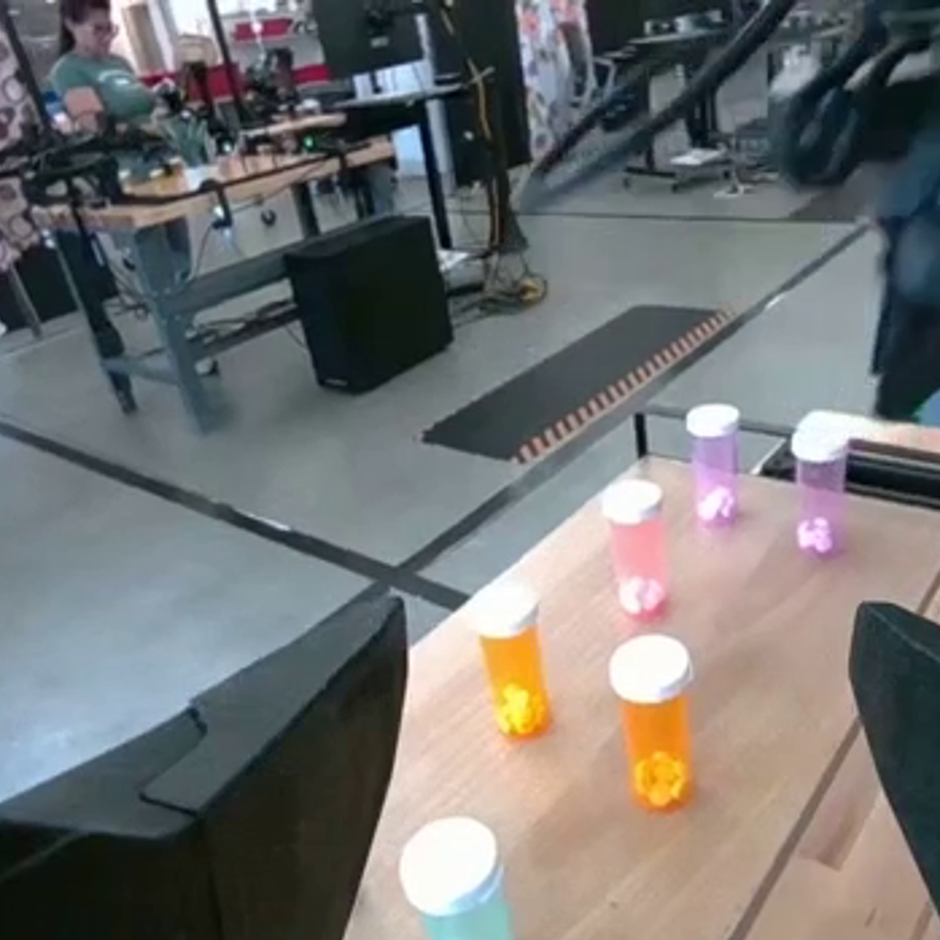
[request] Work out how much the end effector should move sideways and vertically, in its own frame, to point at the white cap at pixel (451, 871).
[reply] Left by 4.2 centimetres, down by 11.9 centimetres.
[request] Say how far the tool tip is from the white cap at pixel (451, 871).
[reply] ~15.3 centimetres.
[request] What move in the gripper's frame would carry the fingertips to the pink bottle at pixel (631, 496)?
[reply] Right by 1.7 centimetres, down by 8.2 centimetres, forward by 27.5 centimetres.
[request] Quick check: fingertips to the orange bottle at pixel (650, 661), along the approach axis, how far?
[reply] ~15.9 centimetres.
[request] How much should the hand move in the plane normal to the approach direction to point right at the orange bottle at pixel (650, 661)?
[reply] Right by 1.7 centimetres, down by 9.7 centimetres.
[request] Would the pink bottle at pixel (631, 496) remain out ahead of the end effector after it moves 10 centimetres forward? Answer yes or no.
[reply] Yes.
